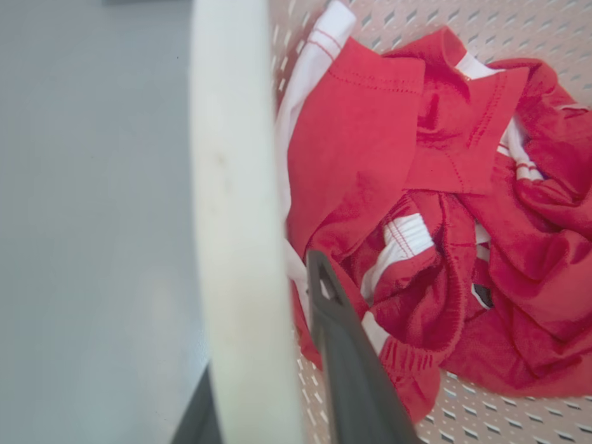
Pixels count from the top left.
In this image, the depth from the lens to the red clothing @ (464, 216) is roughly 170mm.
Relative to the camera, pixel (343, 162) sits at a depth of 144mm.
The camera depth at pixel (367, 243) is 162mm.
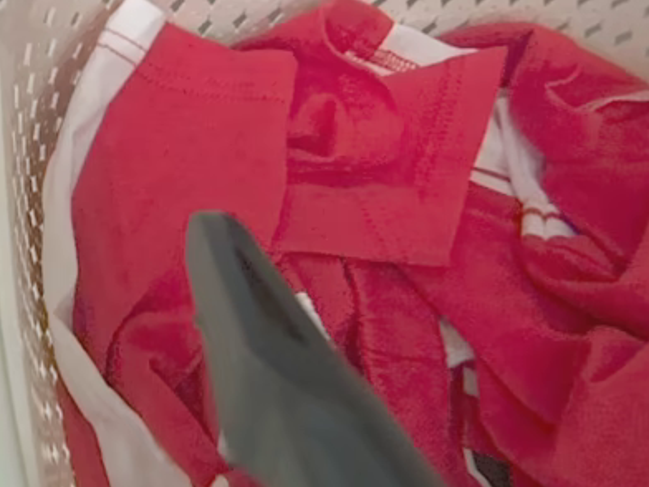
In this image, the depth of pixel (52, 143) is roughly 228mm.
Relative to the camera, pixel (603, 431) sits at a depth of 244mm.
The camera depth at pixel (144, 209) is 237mm.
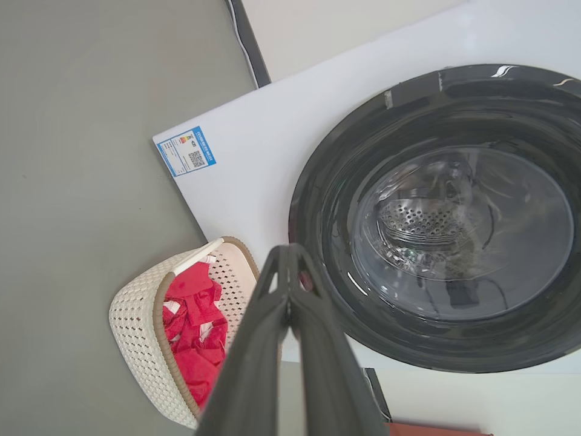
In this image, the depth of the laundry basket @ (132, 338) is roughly 395mm.
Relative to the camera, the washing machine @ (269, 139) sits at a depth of 482mm.
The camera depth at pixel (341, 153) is 444mm.
